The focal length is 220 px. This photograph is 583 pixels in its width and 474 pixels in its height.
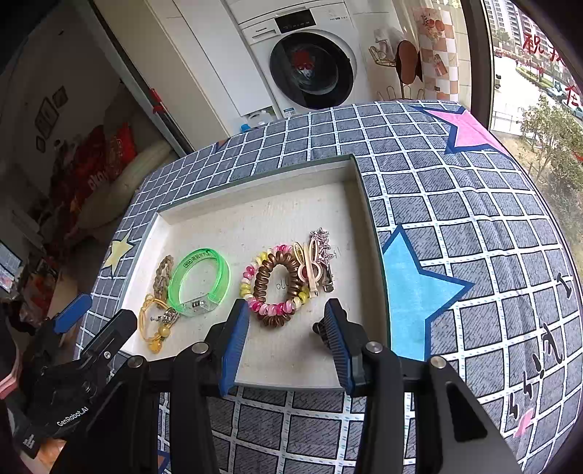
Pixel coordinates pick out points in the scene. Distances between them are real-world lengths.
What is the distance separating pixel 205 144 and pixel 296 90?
0.61 metres

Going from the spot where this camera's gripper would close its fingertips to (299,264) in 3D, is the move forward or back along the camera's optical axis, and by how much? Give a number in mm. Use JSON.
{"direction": "forward", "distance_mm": 53}

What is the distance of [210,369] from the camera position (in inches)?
2.77

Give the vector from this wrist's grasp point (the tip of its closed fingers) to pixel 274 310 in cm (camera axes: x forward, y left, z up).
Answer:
(3.1, 0.9, -0.8)

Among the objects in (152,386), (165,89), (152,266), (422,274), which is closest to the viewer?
(152,386)

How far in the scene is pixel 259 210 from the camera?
26.0 cm

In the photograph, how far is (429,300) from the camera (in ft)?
0.47

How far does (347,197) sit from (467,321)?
0.541ft

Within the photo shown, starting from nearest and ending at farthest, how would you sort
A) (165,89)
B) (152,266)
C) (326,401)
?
1. (326,401)
2. (152,266)
3. (165,89)

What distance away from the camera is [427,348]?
0.411 ft

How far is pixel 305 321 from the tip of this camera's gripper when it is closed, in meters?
0.05

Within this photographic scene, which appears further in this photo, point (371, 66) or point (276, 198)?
point (371, 66)

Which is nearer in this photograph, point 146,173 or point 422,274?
point 422,274

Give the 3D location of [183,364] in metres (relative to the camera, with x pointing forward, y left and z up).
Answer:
(0.066, 0.036, -0.041)

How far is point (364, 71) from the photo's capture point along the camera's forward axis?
2.989ft

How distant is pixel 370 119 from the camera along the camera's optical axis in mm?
301

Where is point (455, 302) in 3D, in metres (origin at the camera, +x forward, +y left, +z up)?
(0.132, -0.131, -0.041)

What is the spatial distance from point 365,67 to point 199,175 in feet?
3.87

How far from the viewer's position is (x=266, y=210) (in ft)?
0.84

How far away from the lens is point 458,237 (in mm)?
157

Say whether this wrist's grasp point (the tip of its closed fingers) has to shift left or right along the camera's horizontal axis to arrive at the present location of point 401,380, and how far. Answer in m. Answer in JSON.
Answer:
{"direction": "right", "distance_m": 0.037}

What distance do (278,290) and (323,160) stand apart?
0.14m

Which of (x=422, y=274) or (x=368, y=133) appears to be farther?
(x=368, y=133)

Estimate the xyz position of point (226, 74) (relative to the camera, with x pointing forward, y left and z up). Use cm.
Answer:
(102.4, 36.0, 106.4)

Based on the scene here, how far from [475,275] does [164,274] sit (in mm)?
321

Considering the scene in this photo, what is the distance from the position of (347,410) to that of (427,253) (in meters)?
0.14

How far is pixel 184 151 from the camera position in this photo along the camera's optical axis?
1177mm
